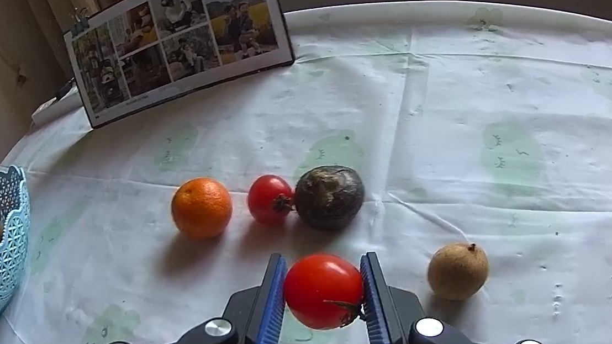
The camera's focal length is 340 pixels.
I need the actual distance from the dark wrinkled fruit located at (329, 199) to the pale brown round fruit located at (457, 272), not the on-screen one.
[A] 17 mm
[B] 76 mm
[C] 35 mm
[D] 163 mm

B

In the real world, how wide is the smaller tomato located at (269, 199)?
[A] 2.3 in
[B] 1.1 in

B

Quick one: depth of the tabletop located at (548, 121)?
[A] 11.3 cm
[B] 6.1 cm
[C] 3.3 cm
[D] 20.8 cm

D

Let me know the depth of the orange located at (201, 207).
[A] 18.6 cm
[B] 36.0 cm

A

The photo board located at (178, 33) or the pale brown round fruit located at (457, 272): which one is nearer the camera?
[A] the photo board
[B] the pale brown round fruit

B

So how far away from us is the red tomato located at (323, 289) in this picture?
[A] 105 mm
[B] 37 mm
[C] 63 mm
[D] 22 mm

A

